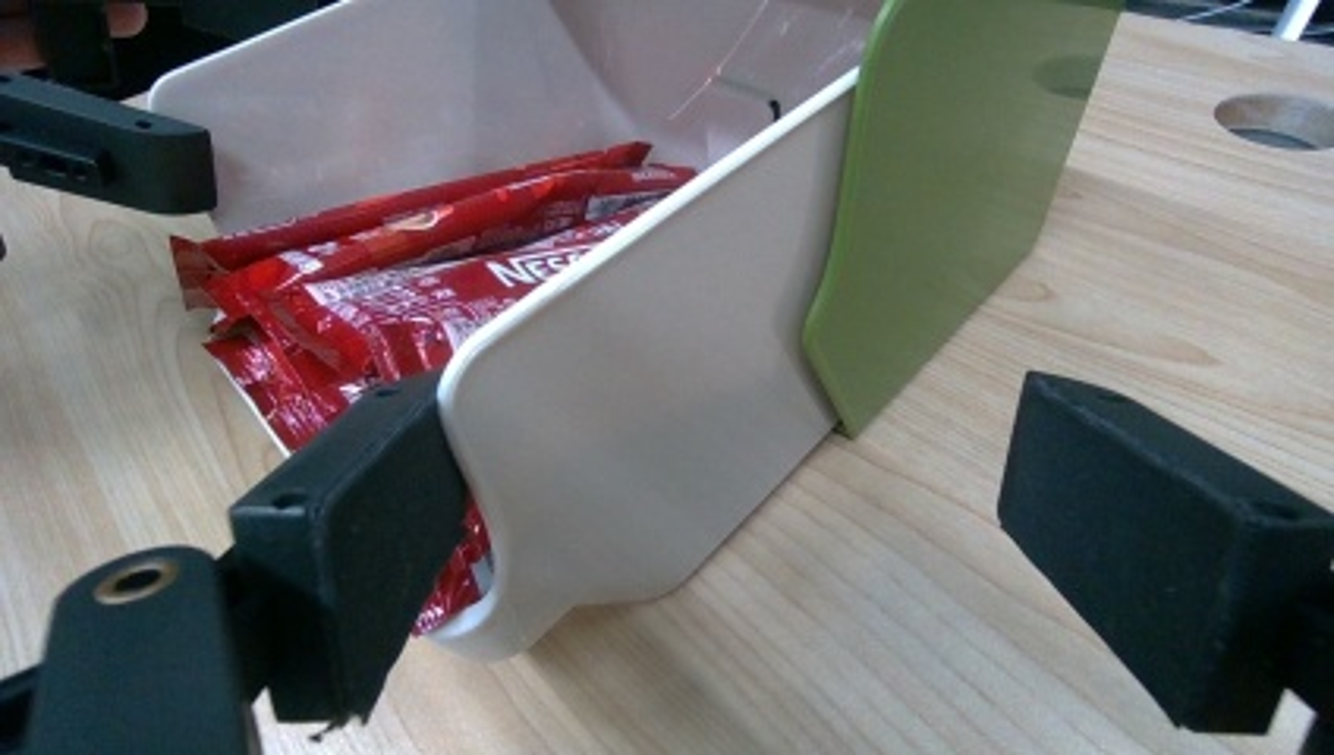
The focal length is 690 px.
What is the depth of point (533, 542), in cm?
10.2
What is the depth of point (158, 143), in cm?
15.0
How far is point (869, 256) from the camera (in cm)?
14.6
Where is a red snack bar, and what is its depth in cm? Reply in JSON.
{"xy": [536, 209], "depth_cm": 20.0}
